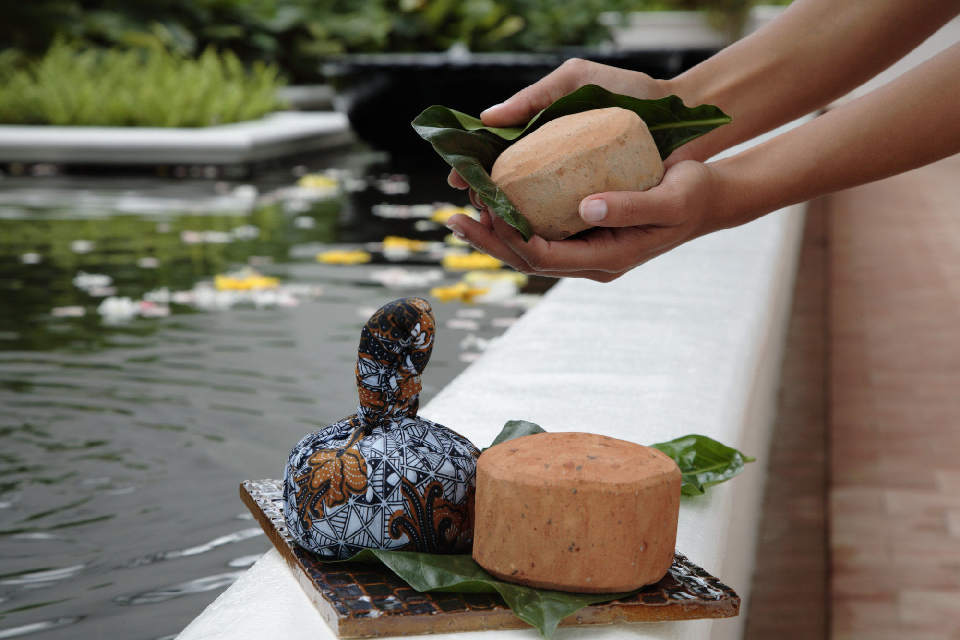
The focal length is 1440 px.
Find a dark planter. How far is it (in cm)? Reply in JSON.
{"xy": [457, 84], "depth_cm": 358.3}
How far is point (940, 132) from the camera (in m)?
0.899
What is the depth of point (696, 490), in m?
0.917
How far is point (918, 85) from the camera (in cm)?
89.0
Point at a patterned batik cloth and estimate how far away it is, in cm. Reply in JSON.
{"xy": [383, 455], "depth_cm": 81.2}
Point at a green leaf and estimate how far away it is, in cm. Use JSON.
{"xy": [490, 142], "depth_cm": 91.6}
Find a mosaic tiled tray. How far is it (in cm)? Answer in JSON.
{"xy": [436, 614], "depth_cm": 76.5}
